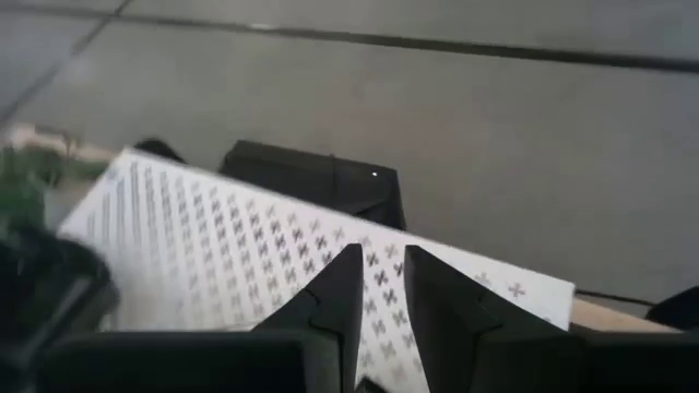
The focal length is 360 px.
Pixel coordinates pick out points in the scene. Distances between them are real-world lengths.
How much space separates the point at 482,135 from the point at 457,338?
1398 mm

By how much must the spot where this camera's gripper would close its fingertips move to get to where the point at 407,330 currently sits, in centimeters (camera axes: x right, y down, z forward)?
(1.8, 4.5, 6.3)

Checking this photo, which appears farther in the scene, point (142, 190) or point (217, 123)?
point (217, 123)

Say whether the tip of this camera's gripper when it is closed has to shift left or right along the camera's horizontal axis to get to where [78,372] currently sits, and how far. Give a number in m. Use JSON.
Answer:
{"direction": "left", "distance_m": 0.039}

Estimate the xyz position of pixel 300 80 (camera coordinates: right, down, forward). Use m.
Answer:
(-0.241, -0.585, 1.763)

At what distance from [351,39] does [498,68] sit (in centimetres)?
75.5

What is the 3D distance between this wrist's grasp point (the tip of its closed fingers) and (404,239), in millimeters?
88

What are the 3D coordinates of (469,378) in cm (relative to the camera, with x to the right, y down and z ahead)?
(2.1, 3.2, 6.3)

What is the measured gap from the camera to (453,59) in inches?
62.64

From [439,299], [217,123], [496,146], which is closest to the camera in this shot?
[439,299]

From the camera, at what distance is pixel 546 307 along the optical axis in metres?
0.16

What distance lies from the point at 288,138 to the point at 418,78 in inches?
25.04

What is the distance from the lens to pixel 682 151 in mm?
1154

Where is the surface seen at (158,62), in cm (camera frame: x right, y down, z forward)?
(-115.8, -82.4, 214.9)

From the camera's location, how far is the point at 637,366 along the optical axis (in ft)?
0.12

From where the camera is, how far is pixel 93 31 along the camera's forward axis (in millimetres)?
2560

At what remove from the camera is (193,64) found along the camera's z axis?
2049 millimetres

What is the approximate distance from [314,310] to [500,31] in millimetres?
1874

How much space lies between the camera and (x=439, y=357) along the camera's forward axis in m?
0.08

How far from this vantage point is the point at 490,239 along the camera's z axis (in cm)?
114.3

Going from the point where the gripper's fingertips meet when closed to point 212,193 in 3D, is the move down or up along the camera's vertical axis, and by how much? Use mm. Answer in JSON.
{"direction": "up", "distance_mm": 22}

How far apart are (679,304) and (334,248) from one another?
0.993 ft

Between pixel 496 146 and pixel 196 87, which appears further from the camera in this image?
pixel 196 87

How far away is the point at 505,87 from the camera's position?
57.00 inches

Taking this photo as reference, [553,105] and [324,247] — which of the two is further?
[553,105]

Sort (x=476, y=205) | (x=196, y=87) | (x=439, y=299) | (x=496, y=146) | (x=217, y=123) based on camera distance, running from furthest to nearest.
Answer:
1. (x=196, y=87)
2. (x=217, y=123)
3. (x=496, y=146)
4. (x=476, y=205)
5. (x=439, y=299)

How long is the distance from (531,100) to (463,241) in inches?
26.13
